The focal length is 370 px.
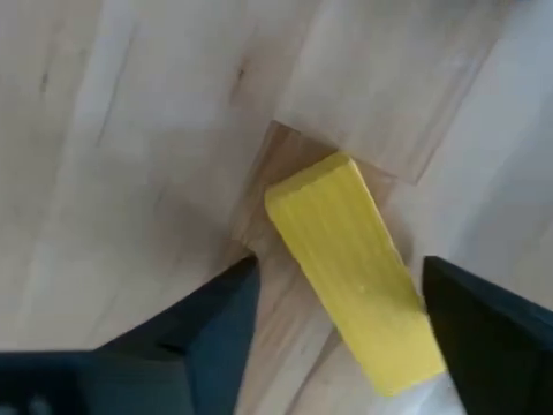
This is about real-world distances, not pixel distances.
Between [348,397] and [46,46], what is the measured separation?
124 millimetres

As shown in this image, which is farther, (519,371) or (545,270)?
(545,270)

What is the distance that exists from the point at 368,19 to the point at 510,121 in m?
0.044

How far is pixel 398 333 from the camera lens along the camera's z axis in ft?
0.314

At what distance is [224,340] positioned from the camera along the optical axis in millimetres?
77

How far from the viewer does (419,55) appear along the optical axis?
8.3 cm

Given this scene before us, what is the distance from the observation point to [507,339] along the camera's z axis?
6.4 cm

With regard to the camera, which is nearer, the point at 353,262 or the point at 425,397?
the point at 353,262

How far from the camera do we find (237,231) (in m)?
0.097

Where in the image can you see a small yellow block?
[357,271]

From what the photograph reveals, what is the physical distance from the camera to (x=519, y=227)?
3.91 inches

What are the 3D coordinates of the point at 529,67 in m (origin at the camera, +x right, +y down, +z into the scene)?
(0.061, -0.034, 0.085)

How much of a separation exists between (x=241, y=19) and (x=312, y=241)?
0.167 feet

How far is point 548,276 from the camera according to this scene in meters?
0.105

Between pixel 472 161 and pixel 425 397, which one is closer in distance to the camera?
pixel 472 161

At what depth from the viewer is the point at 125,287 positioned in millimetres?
102

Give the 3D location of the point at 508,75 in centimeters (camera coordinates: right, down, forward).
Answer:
(5.6, -3.2, 8.5)

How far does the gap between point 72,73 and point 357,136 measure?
65 mm
